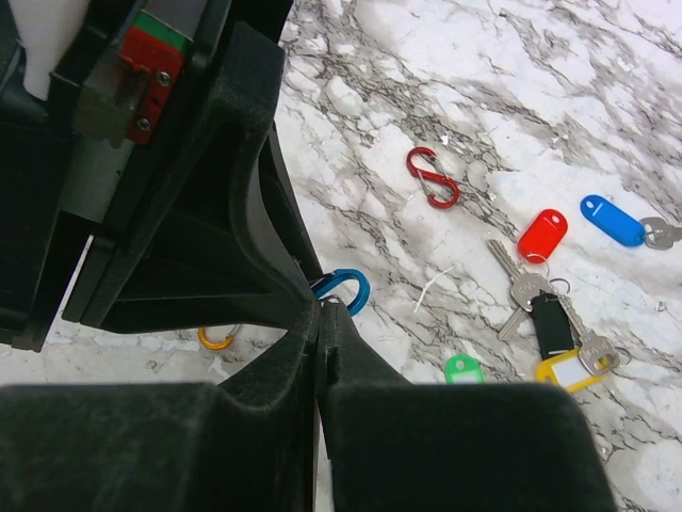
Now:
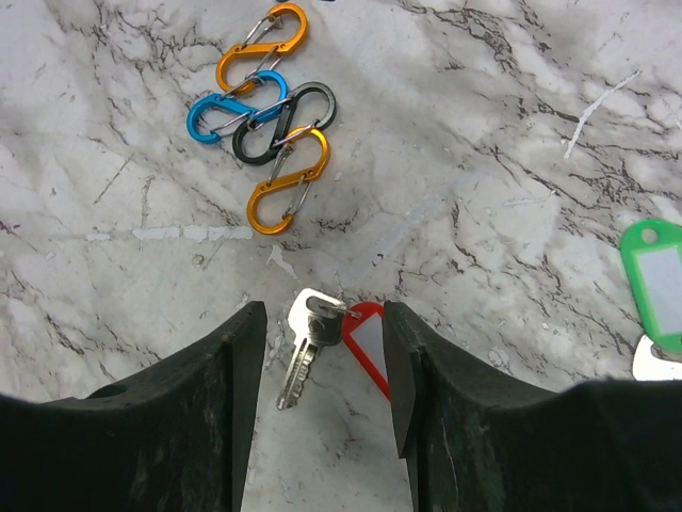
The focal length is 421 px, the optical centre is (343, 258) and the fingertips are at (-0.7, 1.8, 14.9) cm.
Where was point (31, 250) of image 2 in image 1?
out of view
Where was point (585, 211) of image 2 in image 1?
[425, 347]
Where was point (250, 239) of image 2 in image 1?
[197, 351]
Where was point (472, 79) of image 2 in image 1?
[361, 256]
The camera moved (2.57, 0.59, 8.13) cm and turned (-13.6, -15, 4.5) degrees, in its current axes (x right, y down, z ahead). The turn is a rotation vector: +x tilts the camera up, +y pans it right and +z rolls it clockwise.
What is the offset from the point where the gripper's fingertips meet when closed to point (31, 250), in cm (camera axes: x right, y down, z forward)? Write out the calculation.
Same point in image 1: out of view, so can't triangulate
Depth ≈ 21.6 cm
Right of the camera ≈ -16.2 cm
Down from the camera ≈ -0.4 cm
Offset = (right, down, depth) - fingertips = (-16.2, -0.4, 21.6) - (-0.7, 1.8, 14.9) = (-15.5, -2.2, 6.7) cm
Between the fingers? no
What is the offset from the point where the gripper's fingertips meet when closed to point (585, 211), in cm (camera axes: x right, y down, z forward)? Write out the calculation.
Same point in image 1: (425, 347)
Lens distortion: small
Without the rotation = (425, 347) rotated by (13.6, 15, -4.5) degrees = (549, 237)
Disparity in x = 549 - 585 = -36 px
Pixels from centre = 549 - 343 = 206 px
Depth = (focal length · move right - pixels from centre · move ahead) / disparity = (421 · 2.57 - 206 · 8.13) / (-36) = (1081.97 - 1674.78) / (-36) = -592.81 / (-36) = 16.5 cm
Right of the camera ≈ 9.7 cm
Down from the camera ≈ -1.8 cm
Offset = (right, down, depth) - fingertips = (9.7, -1.8, 16.5) - (-0.7, 1.8, 14.9) = (10.4, -3.6, 1.6) cm
Between the fingers? no
